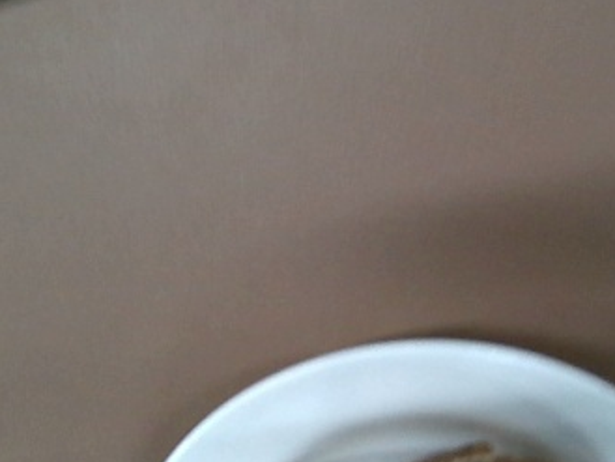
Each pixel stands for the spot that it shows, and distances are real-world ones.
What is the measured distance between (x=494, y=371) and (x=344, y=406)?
53 mm

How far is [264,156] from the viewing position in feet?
0.851

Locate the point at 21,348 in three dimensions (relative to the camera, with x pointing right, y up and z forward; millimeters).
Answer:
(-109, -46, 288)

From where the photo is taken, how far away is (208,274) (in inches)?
10.62

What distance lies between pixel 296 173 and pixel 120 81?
68 millimetres

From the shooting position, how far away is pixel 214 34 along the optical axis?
25.6 centimetres

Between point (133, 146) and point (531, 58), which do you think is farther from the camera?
point (133, 146)

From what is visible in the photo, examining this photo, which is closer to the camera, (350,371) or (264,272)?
(350,371)

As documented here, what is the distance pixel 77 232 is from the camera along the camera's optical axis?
0.276 m

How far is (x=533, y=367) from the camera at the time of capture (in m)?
0.220

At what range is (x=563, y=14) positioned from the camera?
23.5cm

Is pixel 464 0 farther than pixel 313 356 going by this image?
No

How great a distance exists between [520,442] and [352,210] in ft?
0.325

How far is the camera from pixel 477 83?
24.3 cm

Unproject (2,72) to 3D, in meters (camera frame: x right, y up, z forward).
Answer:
(-0.106, 0.055, 0.272)

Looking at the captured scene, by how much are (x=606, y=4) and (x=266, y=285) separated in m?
0.150

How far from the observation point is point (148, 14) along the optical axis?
259 millimetres

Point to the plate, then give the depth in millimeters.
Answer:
(445, 404), 235 millimeters
